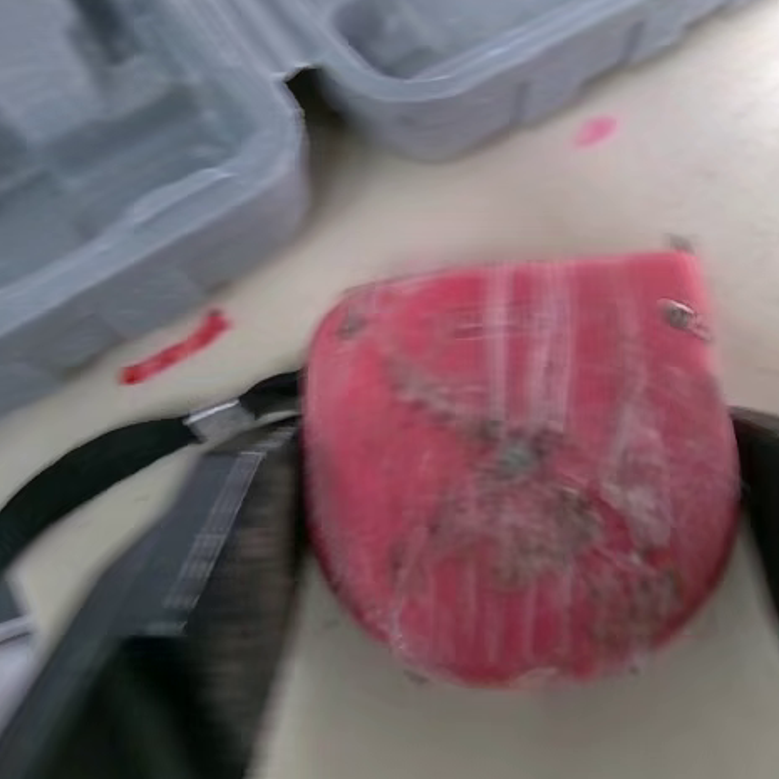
Operator: What's the red tape measure @ [521, 459]'s width (cm)? Round it. Spell it out.
Robot: Six centimetres.
Operator: depth from camera for the red tape measure @ [521, 459]
(in cm) Round it. Spell it out.
Robot: Eight centimetres.
